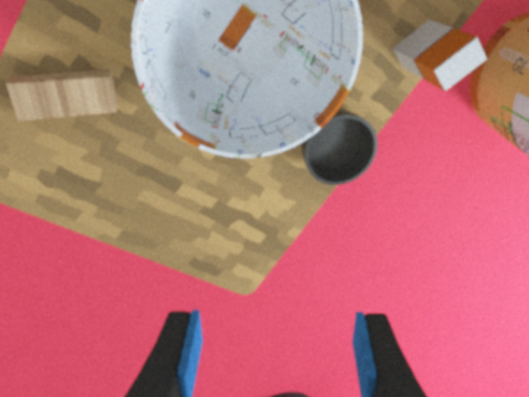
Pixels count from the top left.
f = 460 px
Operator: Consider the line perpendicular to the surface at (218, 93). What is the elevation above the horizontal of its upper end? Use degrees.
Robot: Around 43°.
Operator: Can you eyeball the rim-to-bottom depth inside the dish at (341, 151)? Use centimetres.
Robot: Around 2.1 centimetres.
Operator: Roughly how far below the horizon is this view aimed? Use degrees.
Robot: Around 57°.
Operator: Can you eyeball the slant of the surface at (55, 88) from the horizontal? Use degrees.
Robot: Around 1°.
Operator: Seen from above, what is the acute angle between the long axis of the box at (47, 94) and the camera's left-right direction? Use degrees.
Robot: Around 2°.
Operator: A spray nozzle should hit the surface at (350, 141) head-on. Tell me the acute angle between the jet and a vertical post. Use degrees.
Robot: Around 0°.
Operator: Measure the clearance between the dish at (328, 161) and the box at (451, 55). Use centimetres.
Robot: Around 5.3 centimetres.
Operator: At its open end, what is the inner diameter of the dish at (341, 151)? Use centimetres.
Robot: Around 5.9 centimetres.
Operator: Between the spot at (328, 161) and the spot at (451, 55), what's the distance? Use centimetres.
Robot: Around 13.8 centimetres.
